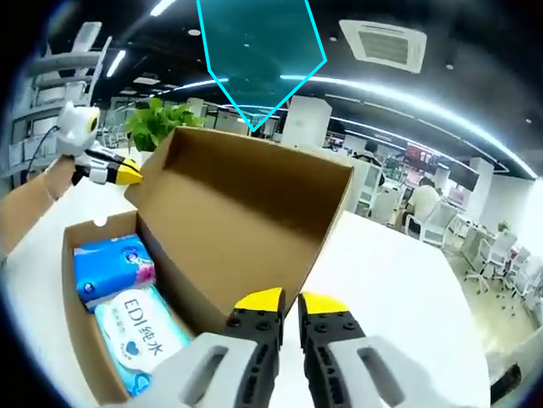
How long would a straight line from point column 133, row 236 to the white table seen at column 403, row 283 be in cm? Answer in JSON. {"answer_cm": 59.5}
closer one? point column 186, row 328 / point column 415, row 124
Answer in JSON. {"answer": "point column 186, row 328"}
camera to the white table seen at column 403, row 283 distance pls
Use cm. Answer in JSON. {"answer_cm": 36.1}
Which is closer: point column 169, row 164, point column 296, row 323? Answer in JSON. {"answer": "point column 296, row 323"}
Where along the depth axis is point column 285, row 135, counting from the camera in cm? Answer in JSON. {"answer_cm": 512.9}
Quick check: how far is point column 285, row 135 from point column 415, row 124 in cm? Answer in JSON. {"answer_cm": 359.5}
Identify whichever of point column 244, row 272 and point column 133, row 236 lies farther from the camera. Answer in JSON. {"answer": "point column 133, row 236"}
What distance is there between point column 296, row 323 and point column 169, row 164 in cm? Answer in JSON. {"answer_cm": 33.4}
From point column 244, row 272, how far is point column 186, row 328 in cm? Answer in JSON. {"answer_cm": 12.4}
